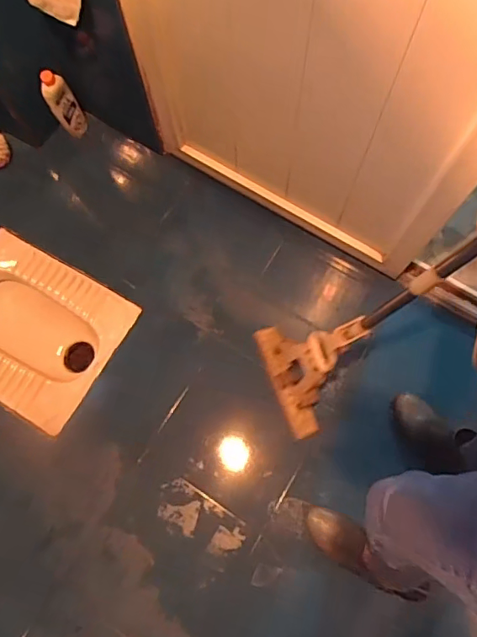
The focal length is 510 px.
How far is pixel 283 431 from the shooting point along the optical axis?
1.256 meters

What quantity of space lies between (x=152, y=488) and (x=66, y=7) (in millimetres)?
1068

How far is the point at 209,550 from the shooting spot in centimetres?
119.0

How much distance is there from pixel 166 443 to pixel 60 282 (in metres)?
0.560

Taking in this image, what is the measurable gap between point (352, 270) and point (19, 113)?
102.7 centimetres

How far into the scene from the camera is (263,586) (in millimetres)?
1171

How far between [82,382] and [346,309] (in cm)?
73.5

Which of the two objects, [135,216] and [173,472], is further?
[135,216]

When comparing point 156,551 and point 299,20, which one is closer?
point 299,20

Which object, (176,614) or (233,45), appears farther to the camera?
(176,614)

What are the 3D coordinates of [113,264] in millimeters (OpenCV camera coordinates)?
(-470, -207, 1900)

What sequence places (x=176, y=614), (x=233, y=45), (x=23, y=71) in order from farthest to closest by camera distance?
(x=23, y=71) → (x=176, y=614) → (x=233, y=45)

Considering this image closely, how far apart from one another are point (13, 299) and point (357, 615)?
119.2cm

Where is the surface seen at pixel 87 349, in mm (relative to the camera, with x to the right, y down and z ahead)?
(-458, 87, 1544)

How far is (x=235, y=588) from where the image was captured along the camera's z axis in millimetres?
1171

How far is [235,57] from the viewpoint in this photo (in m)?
1.040

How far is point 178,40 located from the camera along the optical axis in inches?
42.67

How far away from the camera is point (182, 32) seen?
1.057 m

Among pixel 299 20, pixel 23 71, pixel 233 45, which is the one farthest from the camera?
pixel 23 71

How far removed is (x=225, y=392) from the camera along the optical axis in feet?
4.304

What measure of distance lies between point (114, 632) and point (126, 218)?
1.273 m

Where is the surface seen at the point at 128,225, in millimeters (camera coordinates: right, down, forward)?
(-410, -351, 1862)

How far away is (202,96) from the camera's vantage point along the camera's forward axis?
1.198 meters
